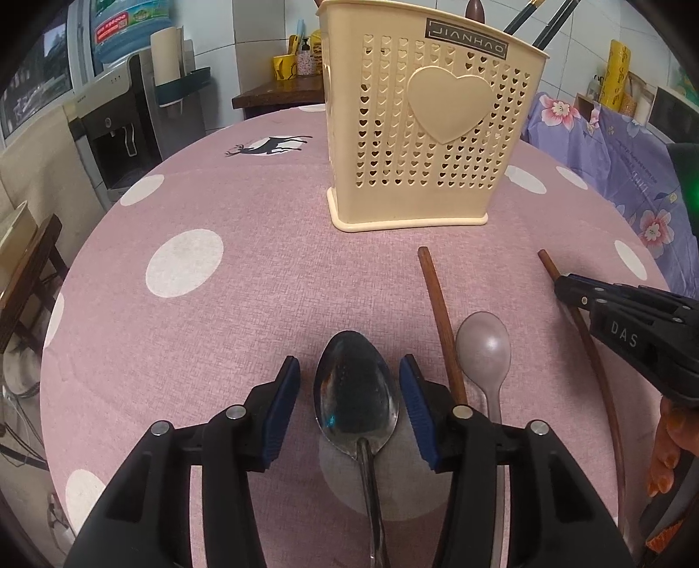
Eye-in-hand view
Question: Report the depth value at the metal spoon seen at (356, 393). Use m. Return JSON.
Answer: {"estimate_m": 0.105}

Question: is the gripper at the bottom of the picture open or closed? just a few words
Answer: it's open

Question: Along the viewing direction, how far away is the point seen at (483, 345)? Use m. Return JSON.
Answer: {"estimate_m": 0.123}

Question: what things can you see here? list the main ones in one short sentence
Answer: there are two spoons, two thin brown sticks and a cream basket with a heart on it, all on a pink cloth with white dots.

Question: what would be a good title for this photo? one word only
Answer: spoons

